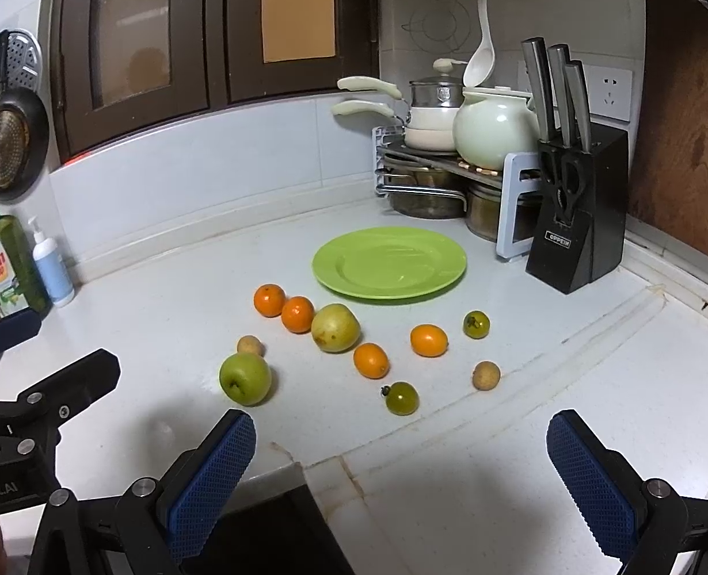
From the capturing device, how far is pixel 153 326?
44.6 centimetres

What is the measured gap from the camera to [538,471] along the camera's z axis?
22.4 cm

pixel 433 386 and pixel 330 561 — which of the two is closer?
pixel 330 561

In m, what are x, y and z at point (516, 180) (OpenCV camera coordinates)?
(0.218, -0.151, 0.435)

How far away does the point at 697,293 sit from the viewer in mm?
346

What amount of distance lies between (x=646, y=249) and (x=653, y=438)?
1.198 feet

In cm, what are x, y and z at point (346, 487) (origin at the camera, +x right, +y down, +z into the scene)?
(-1.0, 15.0, 23.8)

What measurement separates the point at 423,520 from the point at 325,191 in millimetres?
684

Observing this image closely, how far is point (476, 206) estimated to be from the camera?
574 millimetres

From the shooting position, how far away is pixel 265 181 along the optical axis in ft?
2.352

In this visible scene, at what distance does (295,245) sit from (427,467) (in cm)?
46.2

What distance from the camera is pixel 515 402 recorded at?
0.287 meters

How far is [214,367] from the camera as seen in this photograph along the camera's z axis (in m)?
0.367

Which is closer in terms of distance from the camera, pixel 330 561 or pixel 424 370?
pixel 330 561

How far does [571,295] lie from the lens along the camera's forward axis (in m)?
0.422

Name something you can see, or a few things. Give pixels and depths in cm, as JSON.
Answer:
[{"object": "yellow pear", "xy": [335, 327], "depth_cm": 35.0}, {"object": "empty green plate", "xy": [389, 263], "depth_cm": 52.2}, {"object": "green apple", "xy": [244, 378], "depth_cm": 29.9}, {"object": "knife block", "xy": [576, 215], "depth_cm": 38.4}]

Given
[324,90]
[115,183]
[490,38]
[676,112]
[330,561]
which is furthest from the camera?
[324,90]

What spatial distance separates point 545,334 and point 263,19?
0.813 meters
